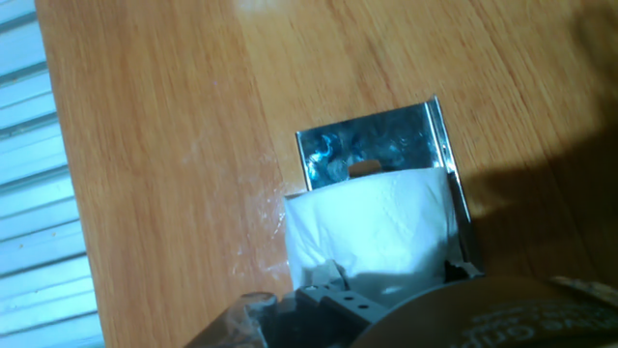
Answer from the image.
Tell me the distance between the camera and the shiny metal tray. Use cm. 30.6 centimetres.
